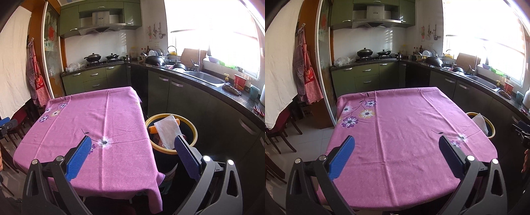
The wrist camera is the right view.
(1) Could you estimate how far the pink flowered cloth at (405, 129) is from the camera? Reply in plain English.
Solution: It's about 34.8 centimeters away.
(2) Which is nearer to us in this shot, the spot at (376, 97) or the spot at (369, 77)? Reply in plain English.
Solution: The spot at (376, 97), I think.
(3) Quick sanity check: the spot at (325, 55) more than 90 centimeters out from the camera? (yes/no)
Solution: Yes.
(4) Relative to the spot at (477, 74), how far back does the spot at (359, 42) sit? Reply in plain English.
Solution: Around 76.7 centimeters deeper.
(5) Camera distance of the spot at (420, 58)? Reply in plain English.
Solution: Depth: 158.5 centimeters.
